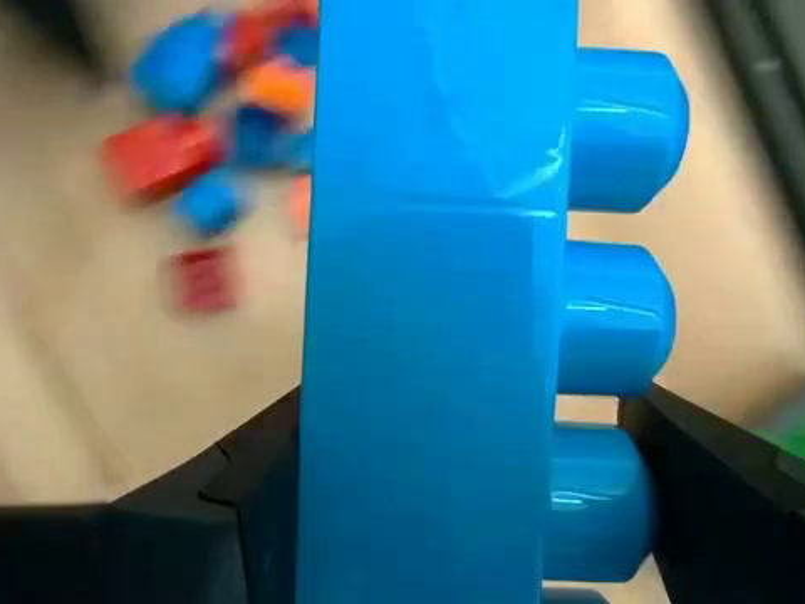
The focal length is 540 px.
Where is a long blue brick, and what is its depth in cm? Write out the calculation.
Position in the image: (441, 287)
Edge pixels: (308, 296), (563, 307)
Size in the image = √((563 − 308)² + (307 − 296)²) = 255 px
True size ≈ 3.6 cm
Depth = focal length × true size ÷ size in the image = 540 × 3.6 ÷ 255 = 7.6 cm
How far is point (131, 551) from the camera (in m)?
0.042
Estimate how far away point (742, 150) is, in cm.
41.7
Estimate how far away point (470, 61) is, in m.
0.076
